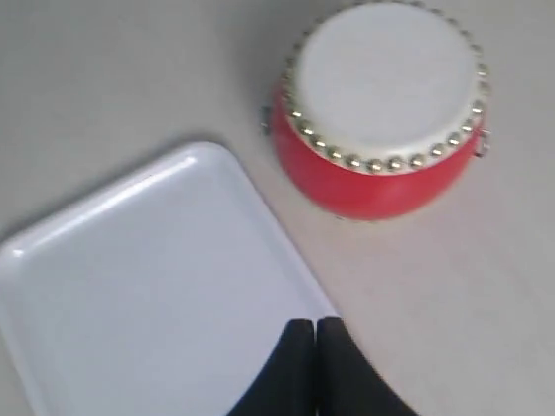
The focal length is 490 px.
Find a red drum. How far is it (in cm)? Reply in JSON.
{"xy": [382, 94], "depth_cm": 27.7}
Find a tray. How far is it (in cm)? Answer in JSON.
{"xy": [144, 303], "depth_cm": 34.7}
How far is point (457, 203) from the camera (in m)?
0.368
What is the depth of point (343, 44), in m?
0.288
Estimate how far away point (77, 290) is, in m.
0.352
